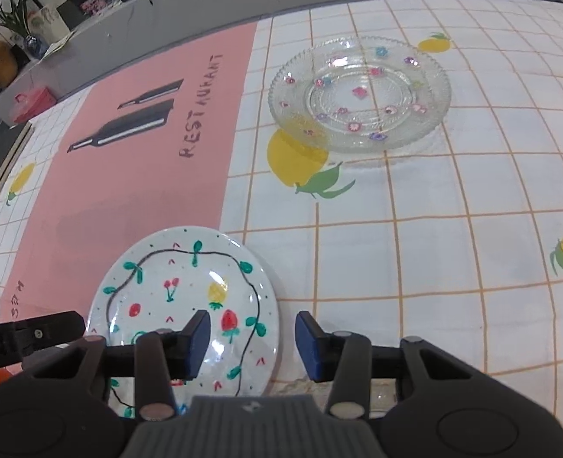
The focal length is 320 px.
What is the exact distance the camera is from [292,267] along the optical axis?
201 mm

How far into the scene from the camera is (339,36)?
1.003 ft

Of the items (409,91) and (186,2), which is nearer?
(409,91)

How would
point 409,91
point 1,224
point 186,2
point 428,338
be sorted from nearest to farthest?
point 428,338
point 409,91
point 1,224
point 186,2

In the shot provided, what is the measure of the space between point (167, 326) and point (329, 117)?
0.641 ft

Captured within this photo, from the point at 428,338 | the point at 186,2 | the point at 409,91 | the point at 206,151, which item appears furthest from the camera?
the point at 186,2

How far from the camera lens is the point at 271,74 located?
0.987 ft

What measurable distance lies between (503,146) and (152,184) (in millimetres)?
294

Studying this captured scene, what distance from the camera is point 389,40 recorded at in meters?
0.26

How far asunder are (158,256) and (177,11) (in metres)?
1.44

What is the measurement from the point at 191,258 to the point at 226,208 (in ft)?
0.15

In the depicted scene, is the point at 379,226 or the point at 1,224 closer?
the point at 379,226

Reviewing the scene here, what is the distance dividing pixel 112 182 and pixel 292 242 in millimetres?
206

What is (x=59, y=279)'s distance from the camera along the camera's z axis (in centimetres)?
25.9

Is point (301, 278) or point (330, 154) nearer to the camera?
point (301, 278)

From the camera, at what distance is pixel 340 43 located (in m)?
0.28

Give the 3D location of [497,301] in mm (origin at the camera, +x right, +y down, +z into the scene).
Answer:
(126, 40, 154)

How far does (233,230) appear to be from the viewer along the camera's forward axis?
226 millimetres

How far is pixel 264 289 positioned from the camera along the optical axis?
18.6cm

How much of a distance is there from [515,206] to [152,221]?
0.28 meters

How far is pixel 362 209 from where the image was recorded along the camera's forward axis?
20.7cm

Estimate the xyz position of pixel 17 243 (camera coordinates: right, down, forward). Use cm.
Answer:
(-33.6, 1.6, 31.5)

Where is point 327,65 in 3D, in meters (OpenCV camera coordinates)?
(0.046, -0.154, 0.277)
